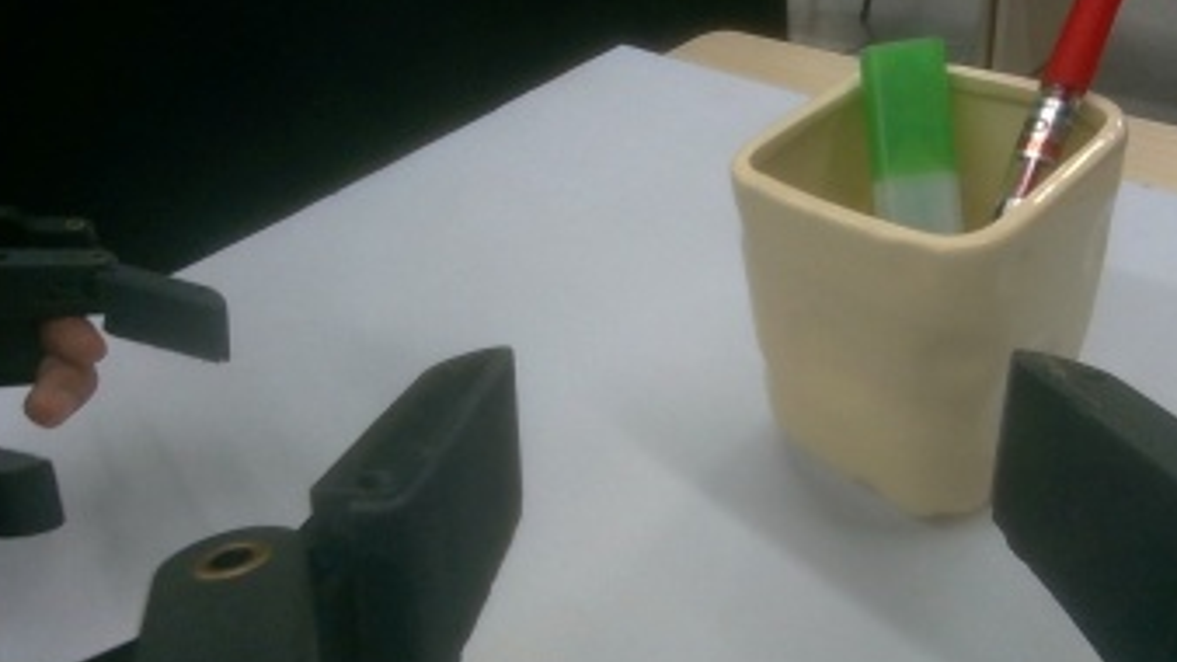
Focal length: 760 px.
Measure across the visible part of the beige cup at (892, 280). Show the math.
True size ≈ 10.2 cm
Edges: (748, 250), (1088, 321)
Apparent size = √((1088 - 748)² + (321 - 250)²) = 347 px
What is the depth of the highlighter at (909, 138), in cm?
22.0
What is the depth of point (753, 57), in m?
0.581
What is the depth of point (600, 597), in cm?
24.3
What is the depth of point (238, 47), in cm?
78.2
